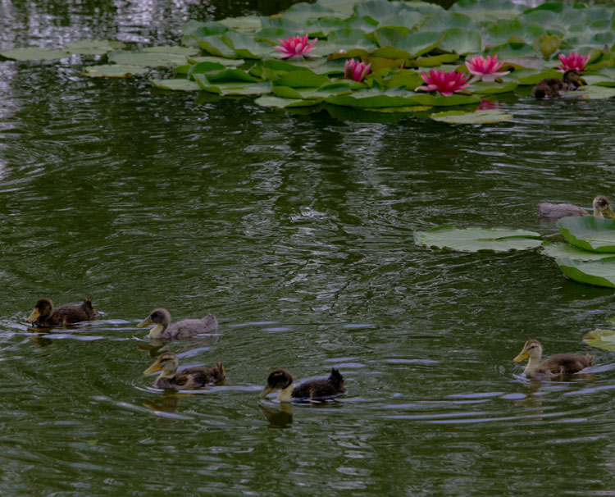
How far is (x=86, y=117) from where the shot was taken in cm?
2267

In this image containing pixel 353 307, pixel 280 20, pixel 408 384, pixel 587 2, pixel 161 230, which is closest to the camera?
pixel 408 384

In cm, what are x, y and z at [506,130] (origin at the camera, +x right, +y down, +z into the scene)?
(241, -142, 2155)

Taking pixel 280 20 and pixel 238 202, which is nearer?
pixel 238 202

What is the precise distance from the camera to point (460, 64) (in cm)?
2639

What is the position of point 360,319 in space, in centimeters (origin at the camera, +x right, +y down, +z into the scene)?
(37, 49, 1230)

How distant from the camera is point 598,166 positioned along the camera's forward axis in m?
18.8

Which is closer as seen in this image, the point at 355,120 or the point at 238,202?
the point at 238,202

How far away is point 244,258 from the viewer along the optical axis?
14492 millimetres

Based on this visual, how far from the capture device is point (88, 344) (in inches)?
465

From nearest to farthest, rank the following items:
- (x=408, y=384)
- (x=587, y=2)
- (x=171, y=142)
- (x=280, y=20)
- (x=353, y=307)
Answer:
(x=408, y=384) < (x=353, y=307) < (x=171, y=142) < (x=280, y=20) < (x=587, y=2)

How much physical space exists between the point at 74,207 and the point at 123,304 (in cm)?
398

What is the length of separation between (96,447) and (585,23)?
819 inches

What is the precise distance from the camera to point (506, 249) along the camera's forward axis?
14289mm

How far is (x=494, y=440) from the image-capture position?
365 inches

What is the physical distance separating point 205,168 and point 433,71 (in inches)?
202

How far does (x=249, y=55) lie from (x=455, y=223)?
39.2 feet

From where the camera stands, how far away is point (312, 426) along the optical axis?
983 cm

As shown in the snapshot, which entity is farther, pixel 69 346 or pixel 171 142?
pixel 171 142

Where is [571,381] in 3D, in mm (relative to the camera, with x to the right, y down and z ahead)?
(1581, 799, 10680)

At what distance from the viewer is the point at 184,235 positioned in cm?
1547

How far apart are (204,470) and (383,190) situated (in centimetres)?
912

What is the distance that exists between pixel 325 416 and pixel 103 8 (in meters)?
28.1
